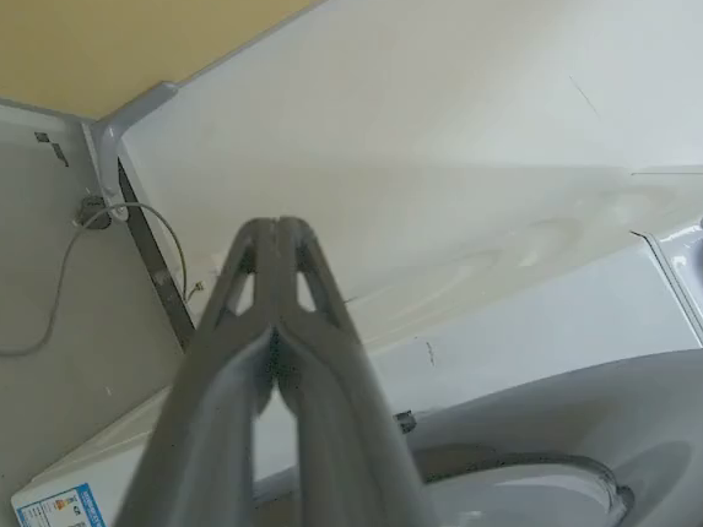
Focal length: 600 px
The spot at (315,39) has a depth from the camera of 43 inches.
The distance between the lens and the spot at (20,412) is 30 inches.
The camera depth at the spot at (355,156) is 43 inches.
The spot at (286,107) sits 44 inches from the camera.
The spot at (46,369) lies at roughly 33 inches from the camera.
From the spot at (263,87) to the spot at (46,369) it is 25 inches.
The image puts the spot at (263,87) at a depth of 44 inches.
